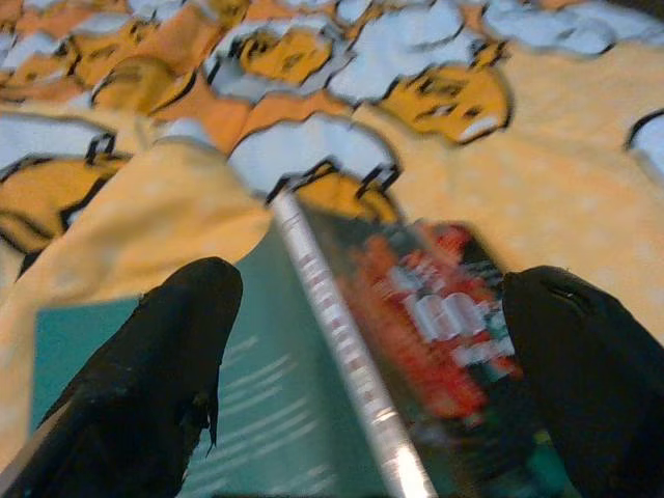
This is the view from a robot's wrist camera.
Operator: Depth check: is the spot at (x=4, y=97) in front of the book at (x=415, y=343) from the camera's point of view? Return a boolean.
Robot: false
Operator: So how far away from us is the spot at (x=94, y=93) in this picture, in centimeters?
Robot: about 40.4 cm
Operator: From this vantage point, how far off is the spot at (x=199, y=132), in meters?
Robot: about 0.303 m
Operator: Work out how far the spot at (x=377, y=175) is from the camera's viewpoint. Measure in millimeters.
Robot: about 315 mm
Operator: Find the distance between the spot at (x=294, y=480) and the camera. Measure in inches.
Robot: about 6.2 in
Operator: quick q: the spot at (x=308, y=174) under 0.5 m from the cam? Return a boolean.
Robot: true
